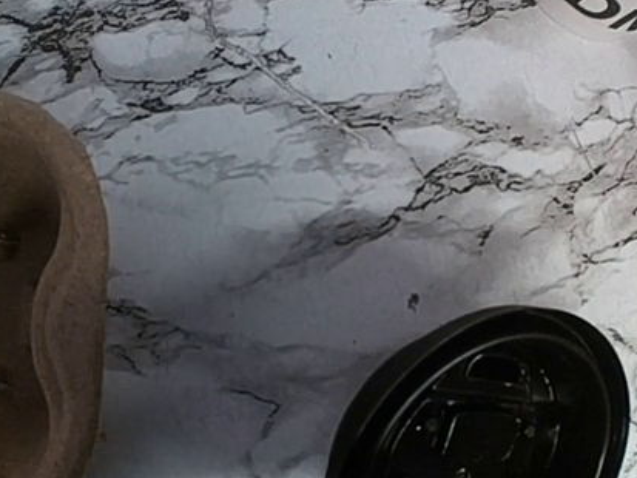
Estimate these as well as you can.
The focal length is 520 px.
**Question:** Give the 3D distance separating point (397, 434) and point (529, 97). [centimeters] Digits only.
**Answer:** 12.7

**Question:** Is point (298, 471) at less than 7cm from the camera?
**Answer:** No

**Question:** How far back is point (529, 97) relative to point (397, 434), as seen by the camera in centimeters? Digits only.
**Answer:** 6.5

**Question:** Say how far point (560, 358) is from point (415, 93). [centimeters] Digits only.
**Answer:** 9.5

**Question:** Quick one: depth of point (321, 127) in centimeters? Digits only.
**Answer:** 15.9

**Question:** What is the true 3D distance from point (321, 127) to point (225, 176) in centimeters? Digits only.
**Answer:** 3.3

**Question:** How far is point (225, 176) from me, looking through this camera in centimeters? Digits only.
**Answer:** 15.3

